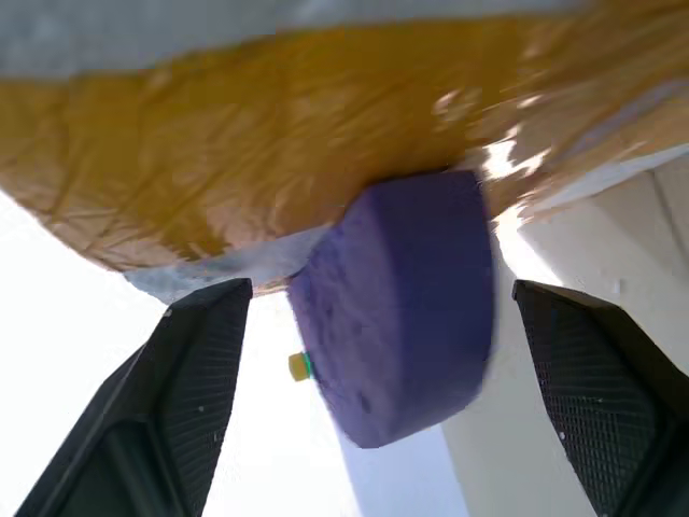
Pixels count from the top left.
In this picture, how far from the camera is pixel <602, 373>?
Pixel <602, 373> sits about 71 millimetres away.
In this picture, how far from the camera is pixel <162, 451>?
Pixel <162, 451> sits about 61 millimetres away.
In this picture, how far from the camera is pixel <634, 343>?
Pixel <634, 343> sits about 69 millimetres away.
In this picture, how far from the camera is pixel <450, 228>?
Pixel <450, 228> sits about 80 millimetres away.
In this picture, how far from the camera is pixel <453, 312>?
Pixel <453, 312> sits about 82 millimetres away.
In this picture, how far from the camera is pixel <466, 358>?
Pixel <466, 358> sits about 87 millimetres away.
